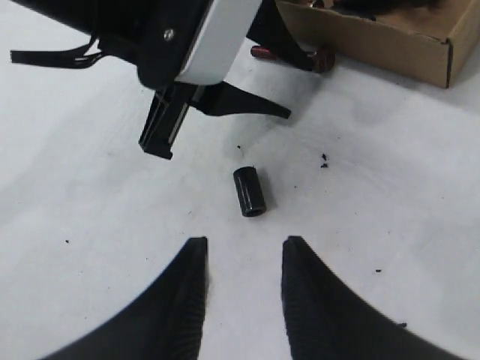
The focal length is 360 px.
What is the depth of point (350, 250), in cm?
23.3
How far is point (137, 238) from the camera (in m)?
0.306
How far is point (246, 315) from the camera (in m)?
0.247
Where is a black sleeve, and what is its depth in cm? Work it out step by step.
Location: (249, 192)
Endpoints: (243, 167), (255, 216)
Size in pixels = √((255 - 243)² + (216 - 167)²) = 50 px
True size ≈ 3.8 cm
Distance = focal length × true size / size in pixels = 360 × 3.8 / 50 = 27.4 cm
